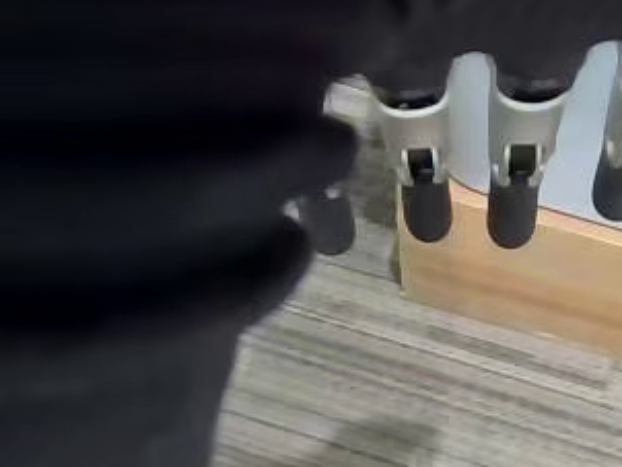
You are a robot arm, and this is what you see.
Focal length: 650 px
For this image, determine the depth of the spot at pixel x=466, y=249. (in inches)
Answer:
Around 21.8 in.
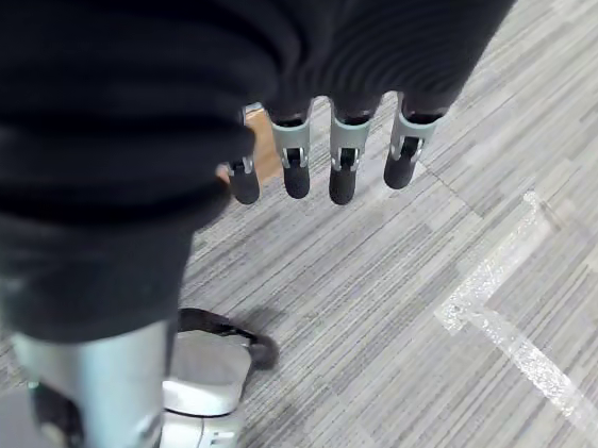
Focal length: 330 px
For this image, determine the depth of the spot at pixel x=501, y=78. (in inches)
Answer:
Around 33.1 in.
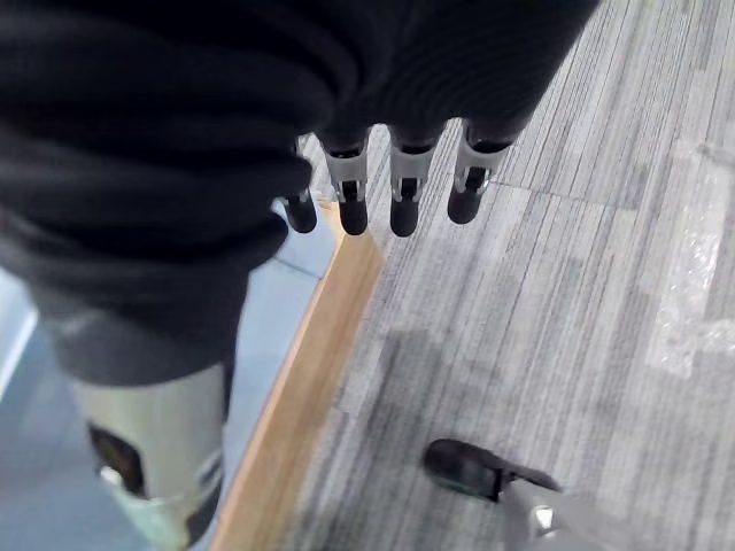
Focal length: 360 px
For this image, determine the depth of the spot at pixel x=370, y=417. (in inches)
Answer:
Around 24.4 in.
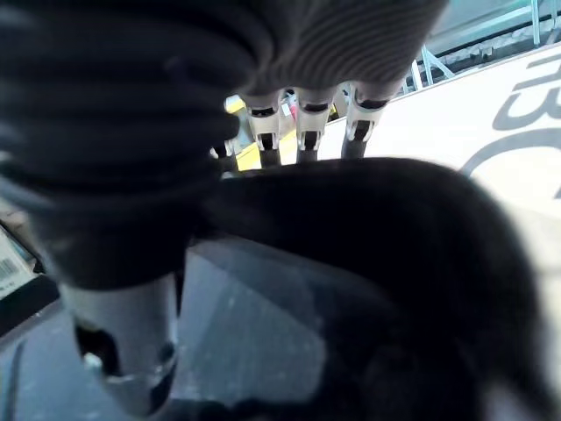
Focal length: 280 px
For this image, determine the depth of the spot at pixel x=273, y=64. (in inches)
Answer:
Around 3.0 in.
